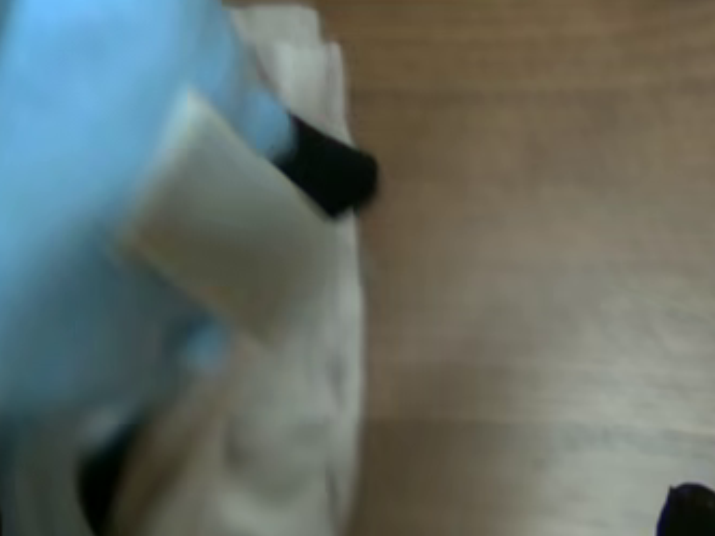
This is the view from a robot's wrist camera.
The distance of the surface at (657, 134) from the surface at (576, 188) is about 35 mm.
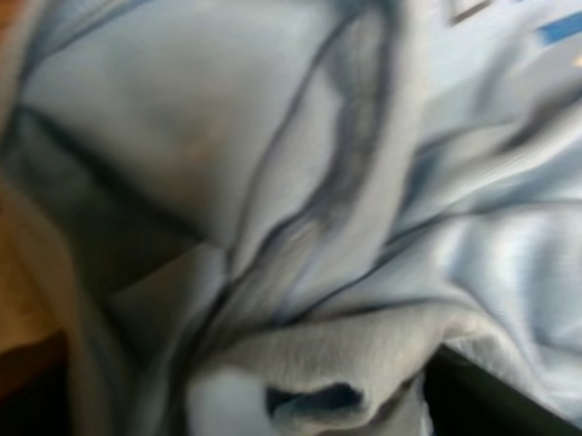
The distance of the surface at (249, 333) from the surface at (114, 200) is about 41 mm.
